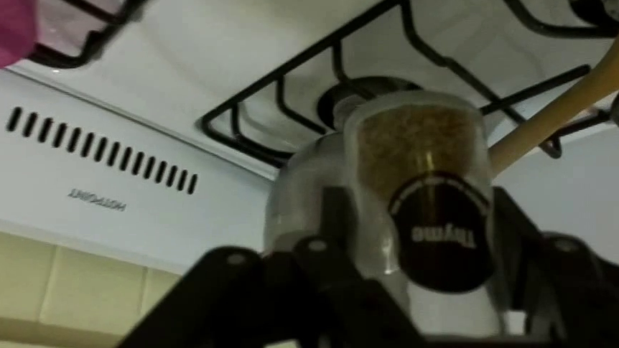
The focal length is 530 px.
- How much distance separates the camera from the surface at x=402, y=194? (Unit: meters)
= 0.142
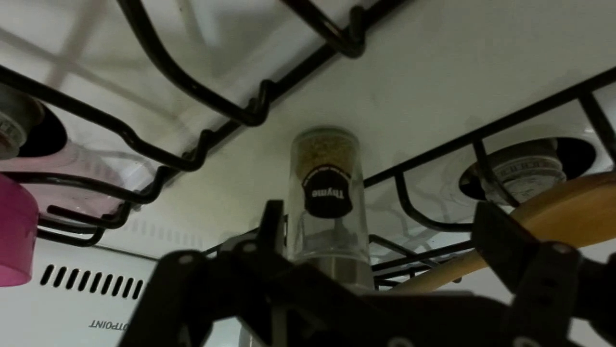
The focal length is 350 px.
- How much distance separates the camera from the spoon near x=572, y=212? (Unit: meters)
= 0.201
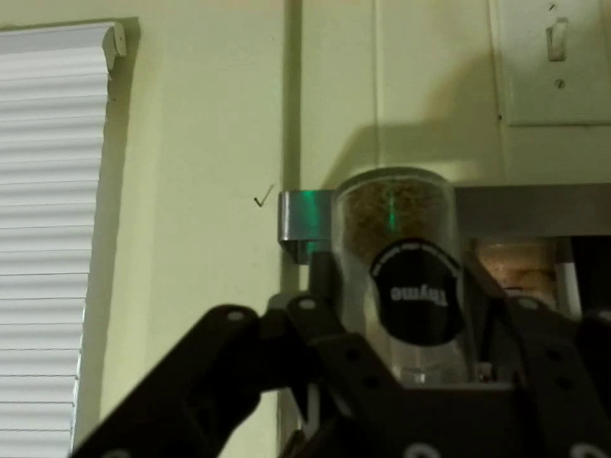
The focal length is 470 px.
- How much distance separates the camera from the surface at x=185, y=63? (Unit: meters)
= 0.327
